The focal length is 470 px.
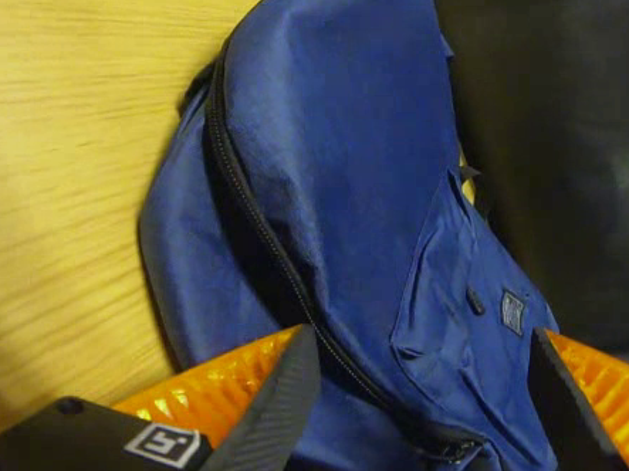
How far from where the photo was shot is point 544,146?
50.1cm

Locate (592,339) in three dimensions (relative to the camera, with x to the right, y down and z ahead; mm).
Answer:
(410, 208, 601)

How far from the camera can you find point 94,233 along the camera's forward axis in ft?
0.518

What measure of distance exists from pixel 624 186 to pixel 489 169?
0.181 meters

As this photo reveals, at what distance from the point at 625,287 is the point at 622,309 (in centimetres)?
4.8

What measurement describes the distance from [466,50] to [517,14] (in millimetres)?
83

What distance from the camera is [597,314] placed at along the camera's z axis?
0.576m

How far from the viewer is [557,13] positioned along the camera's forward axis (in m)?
0.414

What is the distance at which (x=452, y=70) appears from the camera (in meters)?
0.518

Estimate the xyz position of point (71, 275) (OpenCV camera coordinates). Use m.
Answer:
(-0.088, 0.021, 0.147)

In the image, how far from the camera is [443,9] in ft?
1.592

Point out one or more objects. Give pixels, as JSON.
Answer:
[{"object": "bag", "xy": [354, 216]}, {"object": "zip", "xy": [269, 230]}]

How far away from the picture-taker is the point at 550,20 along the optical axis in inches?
16.64

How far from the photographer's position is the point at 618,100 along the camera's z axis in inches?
16.74

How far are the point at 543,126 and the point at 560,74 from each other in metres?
0.079
